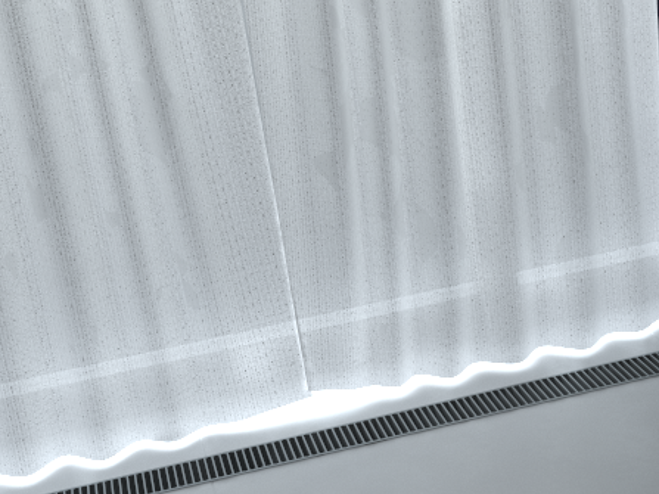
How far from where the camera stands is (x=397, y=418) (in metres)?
2.86

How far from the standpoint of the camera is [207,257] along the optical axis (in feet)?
9.02

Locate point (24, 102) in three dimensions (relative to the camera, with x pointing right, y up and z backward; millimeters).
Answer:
(-601, 285, -2569)

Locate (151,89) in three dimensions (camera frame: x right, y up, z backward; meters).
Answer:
(-0.36, 0.32, -2.61)

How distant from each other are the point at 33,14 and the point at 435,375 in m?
1.19

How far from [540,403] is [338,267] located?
0.52 meters

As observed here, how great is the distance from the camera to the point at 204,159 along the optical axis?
2729 millimetres

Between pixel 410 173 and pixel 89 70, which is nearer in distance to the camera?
pixel 89 70

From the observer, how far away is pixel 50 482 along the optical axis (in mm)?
2798

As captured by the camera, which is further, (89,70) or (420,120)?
(420,120)

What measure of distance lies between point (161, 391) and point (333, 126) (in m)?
0.69

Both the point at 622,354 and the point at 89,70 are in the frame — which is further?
the point at 622,354

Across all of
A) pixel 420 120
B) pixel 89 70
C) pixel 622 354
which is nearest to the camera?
pixel 89 70

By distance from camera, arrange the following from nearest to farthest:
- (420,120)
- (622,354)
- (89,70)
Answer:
1. (89,70)
2. (420,120)
3. (622,354)

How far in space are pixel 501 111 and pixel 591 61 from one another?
0.25 meters

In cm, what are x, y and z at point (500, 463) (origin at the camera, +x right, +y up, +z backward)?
(34, -43, -259)

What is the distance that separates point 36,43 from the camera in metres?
2.56

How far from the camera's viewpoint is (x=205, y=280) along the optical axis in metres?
2.76

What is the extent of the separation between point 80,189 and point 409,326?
80 cm

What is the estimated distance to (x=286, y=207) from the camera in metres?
2.78

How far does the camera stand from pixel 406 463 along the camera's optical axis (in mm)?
2650

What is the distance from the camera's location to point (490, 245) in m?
2.91

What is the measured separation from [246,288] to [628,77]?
964 millimetres
